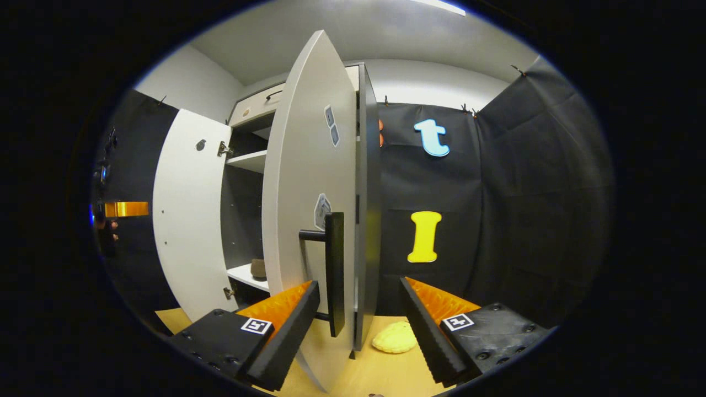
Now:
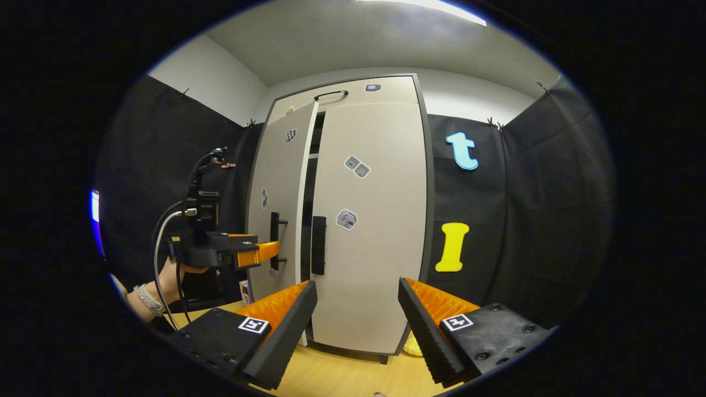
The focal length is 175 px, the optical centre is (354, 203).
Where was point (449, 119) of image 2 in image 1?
[418, 107]
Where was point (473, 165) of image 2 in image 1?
[444, 151]
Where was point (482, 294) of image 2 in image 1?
[462, 287]
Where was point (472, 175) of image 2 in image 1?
[443, 162]
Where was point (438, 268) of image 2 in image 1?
[410, 259]
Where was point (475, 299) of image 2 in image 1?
[455, 291]
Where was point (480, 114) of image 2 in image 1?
[453, 101]
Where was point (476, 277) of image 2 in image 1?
[453, 268]
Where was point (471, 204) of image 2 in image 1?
[443, 191]
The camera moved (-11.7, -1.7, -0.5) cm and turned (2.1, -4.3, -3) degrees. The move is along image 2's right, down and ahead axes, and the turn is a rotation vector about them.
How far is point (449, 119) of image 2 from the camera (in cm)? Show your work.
Match in image 1: (418, 107)
Lens distortion: too large to triangulate
Depth ≈ 93.8 cm
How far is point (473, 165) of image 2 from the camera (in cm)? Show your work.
Match in image 1: (444, 151)
Lens distortion: too large to triangulate
Depth ≈ 84.8 cm
